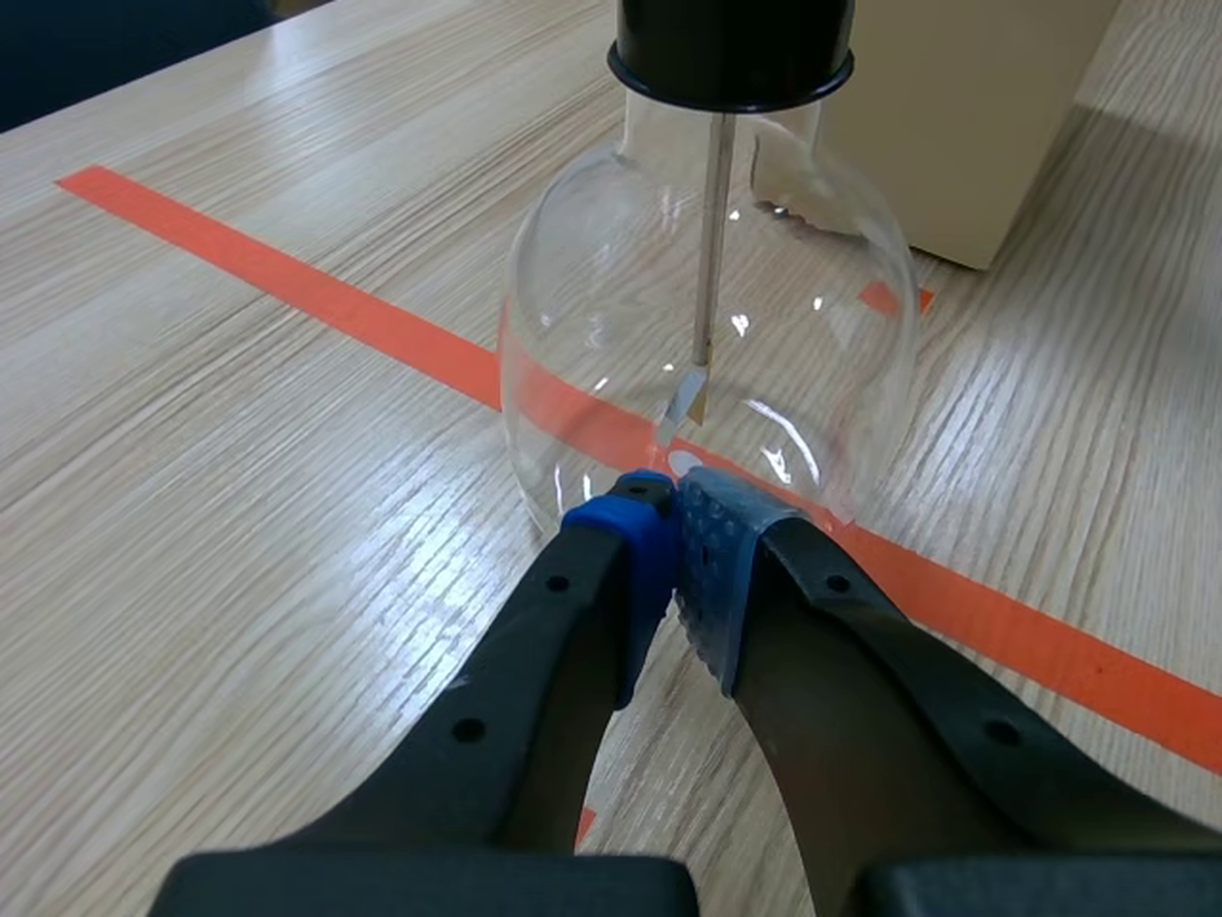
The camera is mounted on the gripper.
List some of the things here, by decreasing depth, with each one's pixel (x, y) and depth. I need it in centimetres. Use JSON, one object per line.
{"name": "cardboard box", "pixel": [953, 109], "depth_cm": 24.5}
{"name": "orange tape strip", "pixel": [1182, 717], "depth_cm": 17.0}

